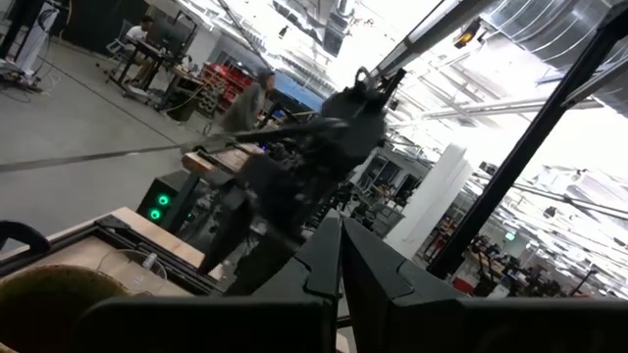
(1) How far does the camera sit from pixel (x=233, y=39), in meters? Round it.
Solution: Around 5.31 m
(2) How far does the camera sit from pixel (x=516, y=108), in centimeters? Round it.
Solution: Around 356 cm
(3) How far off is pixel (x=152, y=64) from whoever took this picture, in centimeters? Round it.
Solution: Around 528 cm
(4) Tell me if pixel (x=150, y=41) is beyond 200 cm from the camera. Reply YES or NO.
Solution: YES
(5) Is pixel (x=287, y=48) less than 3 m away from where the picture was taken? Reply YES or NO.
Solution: NO
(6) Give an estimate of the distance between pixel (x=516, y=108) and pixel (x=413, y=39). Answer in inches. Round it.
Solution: Around 72 in
